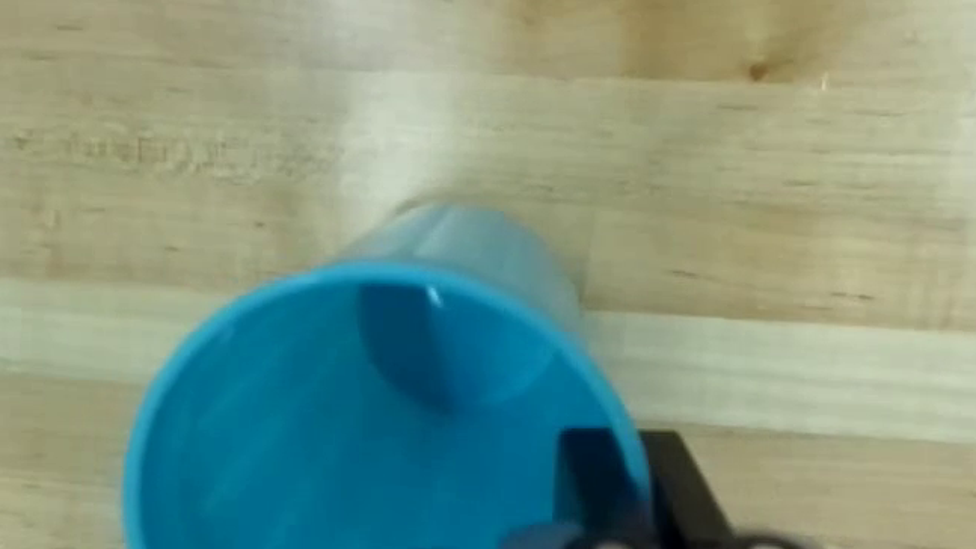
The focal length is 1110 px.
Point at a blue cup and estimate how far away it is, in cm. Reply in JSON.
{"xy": [361, 404], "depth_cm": 25.0}
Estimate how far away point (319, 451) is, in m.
0.22
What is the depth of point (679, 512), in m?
0.14
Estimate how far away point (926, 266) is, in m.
0.24
